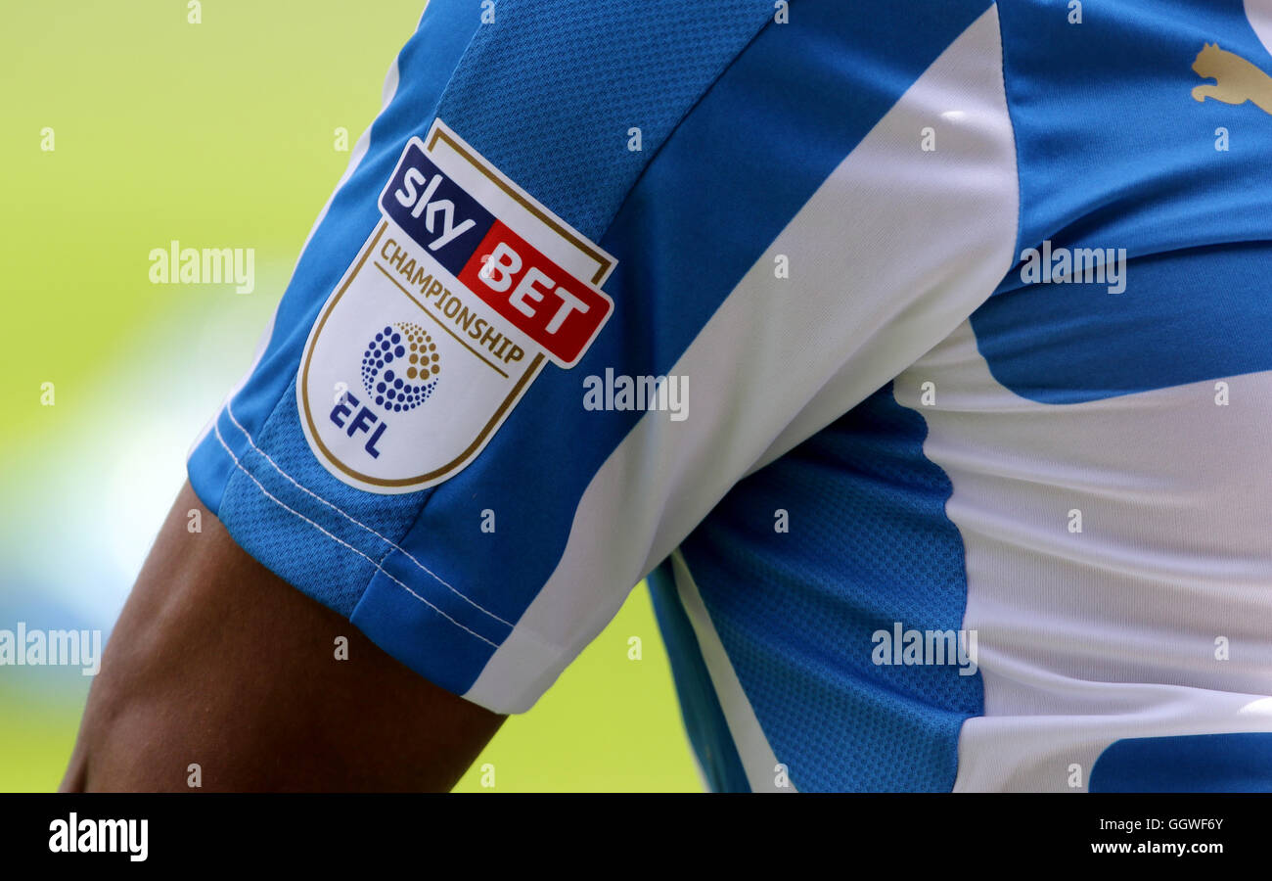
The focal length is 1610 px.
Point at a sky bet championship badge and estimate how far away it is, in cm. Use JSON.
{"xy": [444, 321], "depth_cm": 39.2}
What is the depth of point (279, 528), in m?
0.402
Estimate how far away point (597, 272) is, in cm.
38.9
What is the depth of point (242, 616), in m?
0.410
